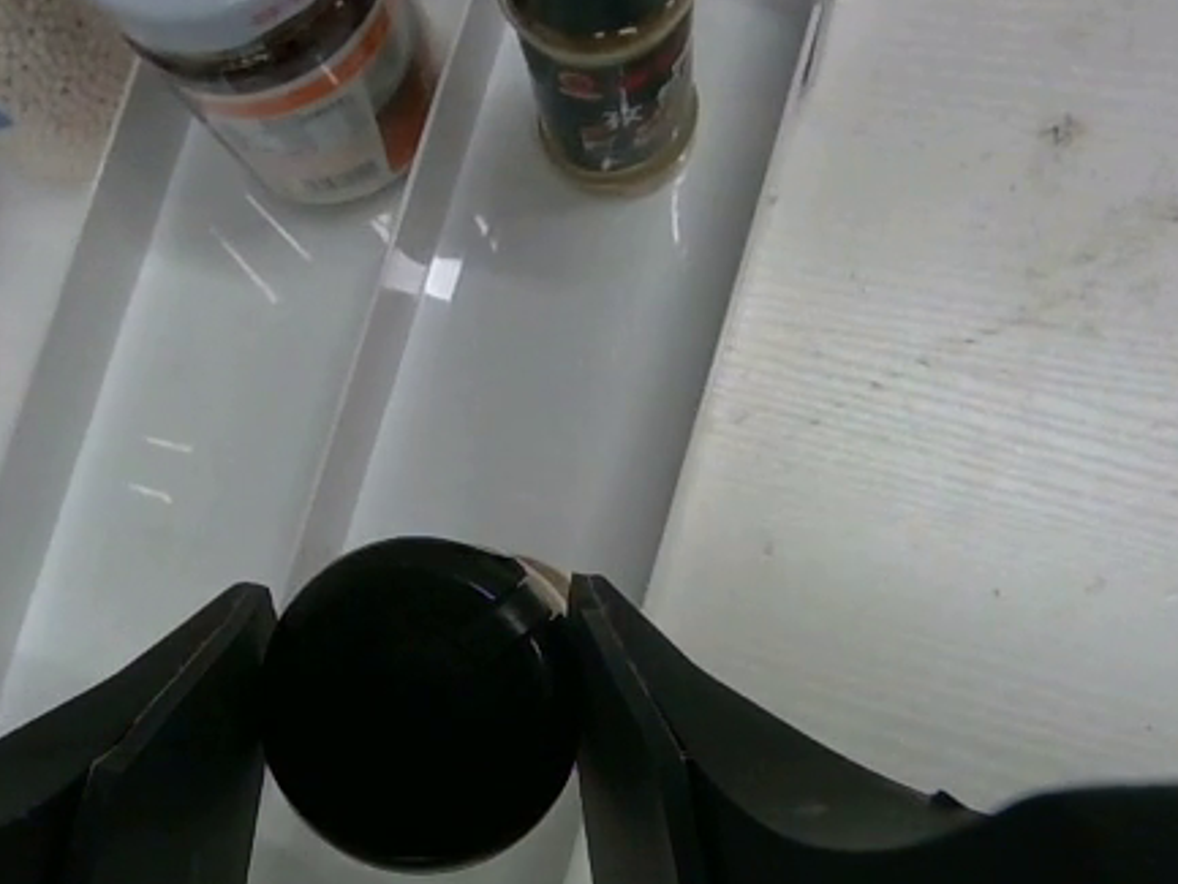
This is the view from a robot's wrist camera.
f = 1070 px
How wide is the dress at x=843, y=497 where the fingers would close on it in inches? Not in the image.
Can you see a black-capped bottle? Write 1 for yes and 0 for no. 1
